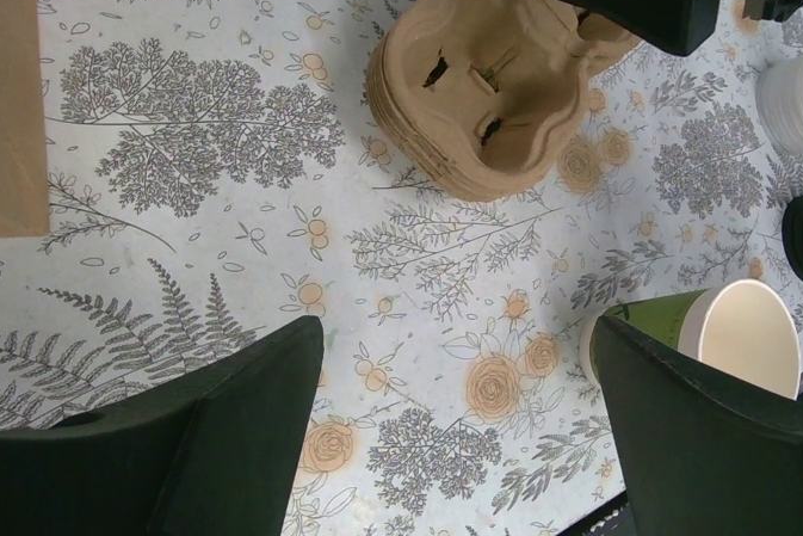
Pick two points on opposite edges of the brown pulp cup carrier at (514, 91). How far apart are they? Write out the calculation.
Real span ≈ 10.4 cm
Edge pixels: (412, 6), (570, 138)
Span in the image = √((570 - 412)² + (138 - 6)²) = 206 px
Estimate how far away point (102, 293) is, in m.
0.235
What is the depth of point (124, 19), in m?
0.251
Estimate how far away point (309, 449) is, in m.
0.270
